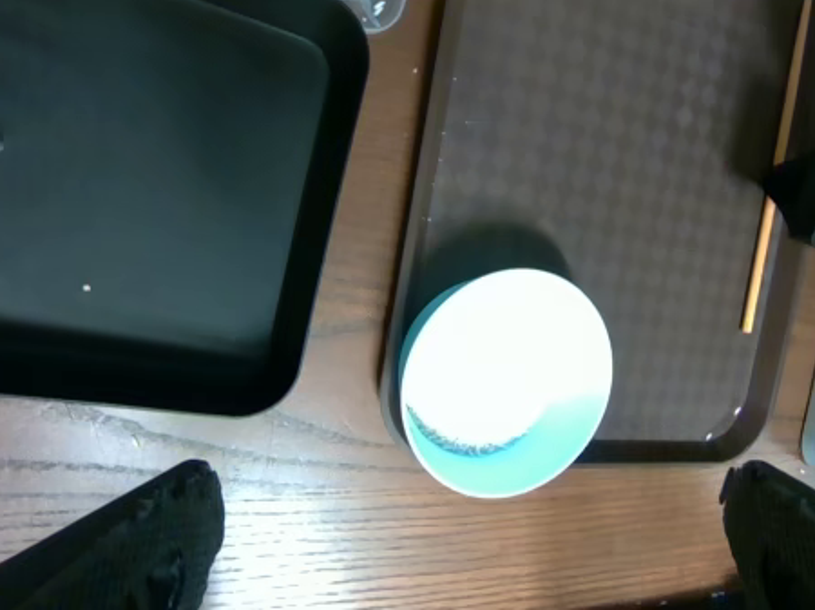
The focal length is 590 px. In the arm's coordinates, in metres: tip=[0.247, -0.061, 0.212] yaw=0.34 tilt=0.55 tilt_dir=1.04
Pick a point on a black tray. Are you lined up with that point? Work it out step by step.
Black tray: at (127, 93)
Where the gripper would land: (285, 306)
Error right in the image ≈ -0.063 m
Error up in the image ≈ 0.097 m
Image right, in the arm's axes = (cos(yaw), sin(yaw)) = (cos(0.34), sin(0.34)) = (0.943, 0.333)
Image up, in the arm's axes = (-sin(yaw), cos(yaw)) = (-0.333, 0.943)
Move = error right × image right + error up × image up = -0.063 × (0.943, 0.333) + 0.097 × (-0.333, 0.943) = (-0.092, 0.070) m
New position = tip + move = (0.247, -0.061) + (-0.092, 0.070) = (0.155, 0.009) m
Distance to move = √((-0.092)² + 0.070²) = 0.116 m
Lined up (within 0.02 m)? 0.116 ≥ 0.02, so no
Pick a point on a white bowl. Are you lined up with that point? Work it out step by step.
White bowl: at (506, 359)
Where the gripper would land: (285, 306)
Error right in the image ≈ 0.118 m
Error up in the image ≈ -0.035 m
Image right, in the arm's axes = (cos(yaw), sin(yaw)) = (cos(0.34), sin(0.34)) = (0.943, 0.333)
Image up, in the arm's axes = (-sin(yaw), cos(yaw)) = (-0.333, 0.943)
Move = error right × image right + error up × image up = 0.118 × (0.943, 0.333) + (-0.035) × (-0.333, 0.943) = (0.123, 0.006) m
New position = tip + move = (0.247, -0.061) + (0.123, 0.006) = (0.370, -0.055) m
Distance to move = √(0.123² + 0.006²) = 0.123 m
Lined up (within 0.02 m)? 0.123 ≥ 0.02, so no
